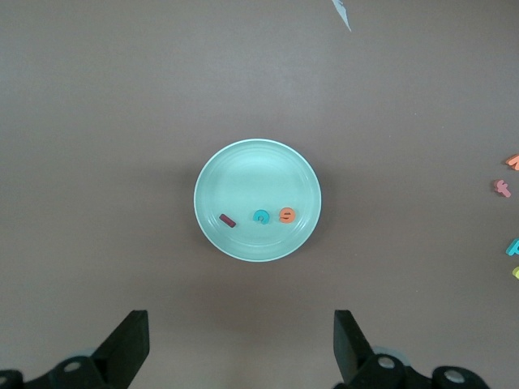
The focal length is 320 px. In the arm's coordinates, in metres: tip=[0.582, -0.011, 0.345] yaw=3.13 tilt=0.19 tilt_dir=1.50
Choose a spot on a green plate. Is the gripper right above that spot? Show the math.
Green plate: at (255, 174)
Spot straight below the gripper: (257, 177)
Gap right in the image ≈ -0.004 m
Gap up in the image ≈ 0.004 m
Image right, in the arm's axes = (cos(yaw), sin(yaw)) = (cos(3.13), sin(3.13)) = (-1.000, 0.012)
Image up, in the arm's axes = (-sin(yaw), cos(yaw)) = (-0.012, -1.000)
Move = gap right * image right + gap up * image up = -0.004 * (-1.000, 0.012) + 0.004 * (-0.012, -1.000) = (0.004, -0.004) m
Target = tip + move = (0.582, -0.011) + (0.004, -0.004) = (0.586, -0.015) m
Distance to move = sqrt(0.004^2 + (-0.004)^2) = 0.006 m
Lined up (within 0.02 m)? 0.006 < 0.02, so yes
